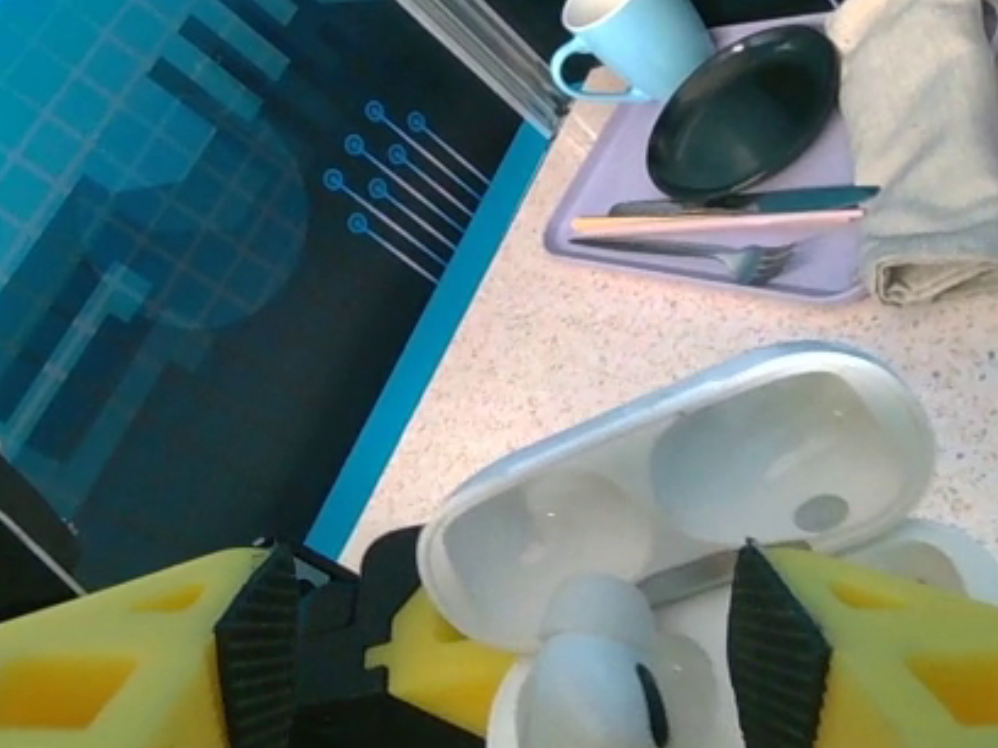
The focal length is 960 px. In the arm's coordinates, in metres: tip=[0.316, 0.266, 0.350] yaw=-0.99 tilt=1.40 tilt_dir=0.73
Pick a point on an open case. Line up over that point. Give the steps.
Open case: pixel (742, 453)
Spot straight below the gripper: (603, 650)
Offset right in the image ~ 0.021 m
Offset up in the image ~ 0.015 m
Image right, in the arm's axes = (cos(yaw), sin(yaw)) = (cos(-0.99), sin(-0.99)) = (0.549, -0.836)
Image up, in the arm's axes = (-sin(yaw), cos(yaw)) = (0.836, 0.549)
Move = offset right * image right + offset up * image up = 0.021 * (0.549, -0.836) + 0.015 * (0.836, 0.549) = (0.024, -0.009) m
New position = tip + move = (0.316, 0.266) + (0.024, -0.009) = (0.340, 0.257) m
Length of the move = sqrt(0.024**2 + (-0.009)**2) = 0.026 m
Lined up before the move (within 0.02 m)? 0.026 >= 0.02, so no
